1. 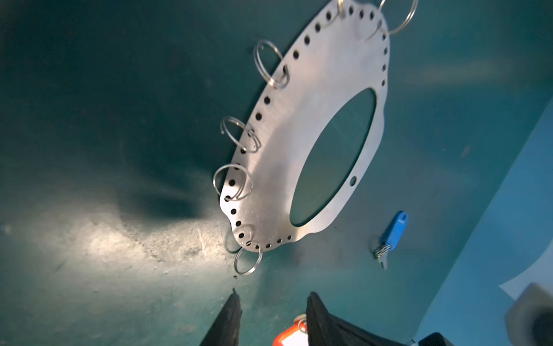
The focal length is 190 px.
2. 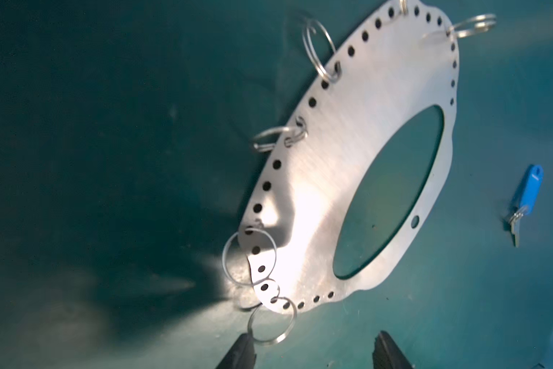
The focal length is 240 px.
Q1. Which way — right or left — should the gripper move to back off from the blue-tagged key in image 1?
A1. Left

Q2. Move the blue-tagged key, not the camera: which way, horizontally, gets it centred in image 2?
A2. Left

